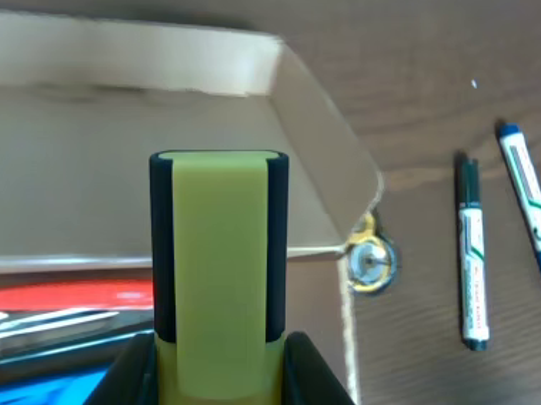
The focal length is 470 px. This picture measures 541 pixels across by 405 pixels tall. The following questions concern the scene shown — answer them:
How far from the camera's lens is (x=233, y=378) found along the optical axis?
73 mm

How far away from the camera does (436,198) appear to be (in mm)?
364

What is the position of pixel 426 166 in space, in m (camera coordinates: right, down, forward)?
(0.115, -0.027, 0.365)

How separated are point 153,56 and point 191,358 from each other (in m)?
0.229

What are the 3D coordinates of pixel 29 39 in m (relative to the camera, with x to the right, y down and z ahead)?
(-0.134, -0.091, 0.241)

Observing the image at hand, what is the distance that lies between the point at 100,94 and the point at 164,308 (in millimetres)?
224

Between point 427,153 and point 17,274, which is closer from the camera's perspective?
point 17,274

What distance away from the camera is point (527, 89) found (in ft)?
1.368

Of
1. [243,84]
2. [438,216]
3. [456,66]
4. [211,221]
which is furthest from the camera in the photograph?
[456,66]

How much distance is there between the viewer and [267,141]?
0.259 metres

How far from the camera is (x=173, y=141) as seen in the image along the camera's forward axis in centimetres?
24.0

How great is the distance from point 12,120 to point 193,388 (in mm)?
209

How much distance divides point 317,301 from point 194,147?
0.100m

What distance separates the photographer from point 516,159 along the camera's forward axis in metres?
0.386

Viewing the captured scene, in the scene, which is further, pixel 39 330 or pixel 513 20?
pixel 513 20

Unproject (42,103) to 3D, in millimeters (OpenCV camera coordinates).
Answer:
(-128, -56, 245)

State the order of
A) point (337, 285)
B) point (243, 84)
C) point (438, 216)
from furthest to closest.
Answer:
1. point (438, 216)
2. point (243, 84)
3. point (337, 285)

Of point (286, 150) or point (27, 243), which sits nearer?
point (27, 243)

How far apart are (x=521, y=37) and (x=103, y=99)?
36.1cm

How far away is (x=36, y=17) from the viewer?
0.778 feet

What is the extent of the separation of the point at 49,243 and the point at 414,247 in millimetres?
260

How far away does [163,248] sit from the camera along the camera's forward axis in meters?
0.070

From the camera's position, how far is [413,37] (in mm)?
380
